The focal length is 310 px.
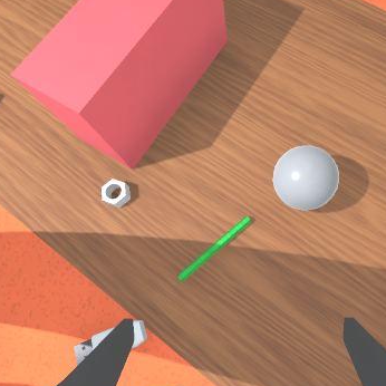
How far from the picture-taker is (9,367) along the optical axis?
0.662 ft

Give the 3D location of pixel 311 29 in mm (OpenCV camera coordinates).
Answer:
(97, -131, 241)

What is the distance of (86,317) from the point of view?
0.664 feet

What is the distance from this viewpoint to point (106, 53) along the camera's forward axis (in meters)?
0.17

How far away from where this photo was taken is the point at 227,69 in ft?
0.80

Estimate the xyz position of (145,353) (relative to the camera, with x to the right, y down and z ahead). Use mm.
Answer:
(-27, 97, 188)

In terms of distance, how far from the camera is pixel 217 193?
0.695ft

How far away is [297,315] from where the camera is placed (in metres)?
0.18

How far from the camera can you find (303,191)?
0.17 m

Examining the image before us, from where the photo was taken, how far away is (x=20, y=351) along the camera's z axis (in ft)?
0.67

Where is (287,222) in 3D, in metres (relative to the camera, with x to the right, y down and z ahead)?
(0.063, 0.020, 0.196)

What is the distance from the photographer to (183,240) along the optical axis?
0.21 metres
